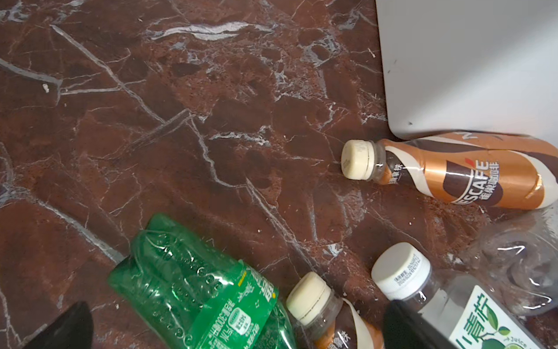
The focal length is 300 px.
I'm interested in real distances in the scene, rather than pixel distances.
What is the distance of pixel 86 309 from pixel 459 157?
266 millimetres

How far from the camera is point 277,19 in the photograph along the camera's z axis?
311 millimetres

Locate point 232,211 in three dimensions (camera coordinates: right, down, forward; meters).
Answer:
(-0.040, 0.029, 0.248)

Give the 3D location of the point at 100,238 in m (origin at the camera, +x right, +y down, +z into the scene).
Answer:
(-0.138, 0.046, 0.214)

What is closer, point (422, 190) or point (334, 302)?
point (334, 302)

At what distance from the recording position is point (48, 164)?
0.215 m

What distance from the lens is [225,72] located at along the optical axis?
0.279 m

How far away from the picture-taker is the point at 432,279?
0.234 meters

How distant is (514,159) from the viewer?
0.258 m

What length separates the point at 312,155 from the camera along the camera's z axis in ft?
0.923

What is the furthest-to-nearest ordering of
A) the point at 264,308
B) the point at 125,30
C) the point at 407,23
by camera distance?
the point at 407,23
the point at 125,30
the point at 264,308

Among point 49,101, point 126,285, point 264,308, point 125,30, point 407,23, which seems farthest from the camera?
point 407,23

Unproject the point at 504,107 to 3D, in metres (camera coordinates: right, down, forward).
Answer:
(0.166, -0.048, 0.245)

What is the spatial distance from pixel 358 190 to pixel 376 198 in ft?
0.058

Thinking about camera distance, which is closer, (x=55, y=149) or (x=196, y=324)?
(x=196, y=324)

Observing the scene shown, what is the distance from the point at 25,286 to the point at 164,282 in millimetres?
111

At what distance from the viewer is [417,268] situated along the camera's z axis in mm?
233

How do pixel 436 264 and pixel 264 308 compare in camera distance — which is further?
pixel 436 264

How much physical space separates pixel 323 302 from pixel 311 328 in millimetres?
19

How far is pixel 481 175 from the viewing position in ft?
0.834

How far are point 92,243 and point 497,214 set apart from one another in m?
0.364

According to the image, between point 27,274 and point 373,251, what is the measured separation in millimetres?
271

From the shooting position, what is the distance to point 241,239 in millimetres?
245
